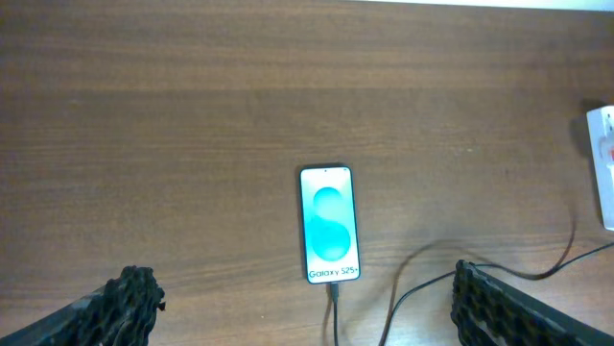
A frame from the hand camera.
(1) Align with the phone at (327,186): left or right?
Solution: Right.
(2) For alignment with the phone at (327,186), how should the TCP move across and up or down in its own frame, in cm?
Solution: Right: 2.8 cm, down: 13.9 cm.
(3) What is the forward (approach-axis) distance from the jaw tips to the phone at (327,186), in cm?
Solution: 31.8 cm.
